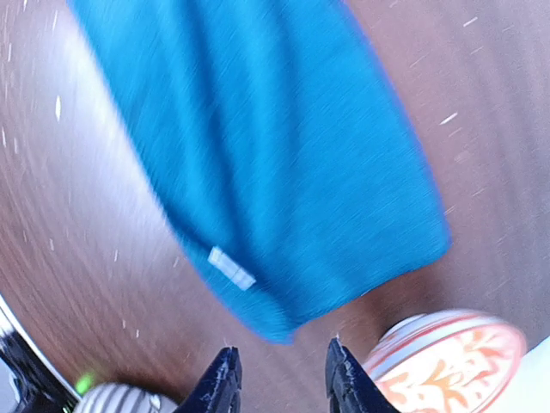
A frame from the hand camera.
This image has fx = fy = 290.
Estimate the real-world distance between pixel x=269, y=321 and pixel x=455, y=252. I need it in meters.
0.126

what is distance of pixel x=338, y=243 to the camera
I need it in meters.
0.158

From the camera, how far is pixel x=483, y=10 (meters)?
0.121

Tell which is farther away: pixel x=157, y=43 or pixel x=269, y=321.
pixel x=269, y=321

Estimate the camera's range to pixel x=455, y=252. I need it in meters.
0.160

Depth reading at pixel x=183, y=229 (meters)?
0.157

Pixel x=183, y=229 from pixel x=338, y=243, distance (meters)?
0.086

Work out how far pixel x=276, y=246 is from the camera's viewpoint. I need it in meters.
0.158

